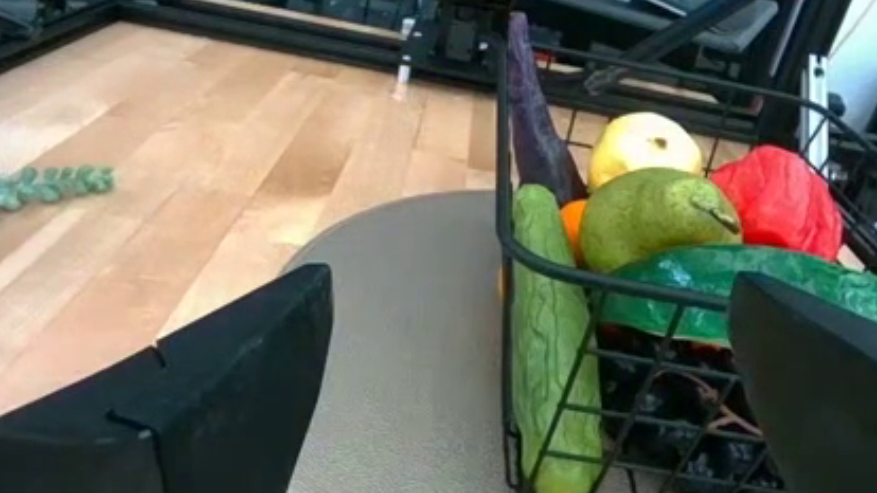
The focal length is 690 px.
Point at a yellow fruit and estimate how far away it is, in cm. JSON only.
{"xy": [647, 142], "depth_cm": 43.5}
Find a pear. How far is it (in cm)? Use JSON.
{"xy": [657, 208], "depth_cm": 31.9}
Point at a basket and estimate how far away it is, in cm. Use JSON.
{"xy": [651, 479], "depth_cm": 31.5}
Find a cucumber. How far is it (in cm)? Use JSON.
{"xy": [547, 303], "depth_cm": 32.2}
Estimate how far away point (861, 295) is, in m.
0.28
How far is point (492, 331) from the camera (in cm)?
38.7
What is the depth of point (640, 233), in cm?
32.5
